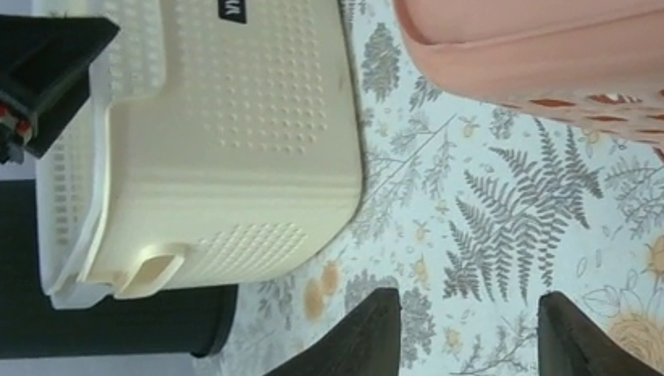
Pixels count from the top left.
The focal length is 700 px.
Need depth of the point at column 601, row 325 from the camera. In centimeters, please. About 35.0 centimeters from the camera.
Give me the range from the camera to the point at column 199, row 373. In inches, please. The camera is 37.4 inches from the point at column 199, row 373.
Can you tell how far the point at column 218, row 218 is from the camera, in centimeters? Approximately 53.1 centimeters.
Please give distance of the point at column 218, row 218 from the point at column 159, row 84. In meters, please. That's roughly 0.102 meters.
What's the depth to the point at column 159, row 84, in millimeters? About 500 millimeters from the camera.
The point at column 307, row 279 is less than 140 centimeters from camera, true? Yes.
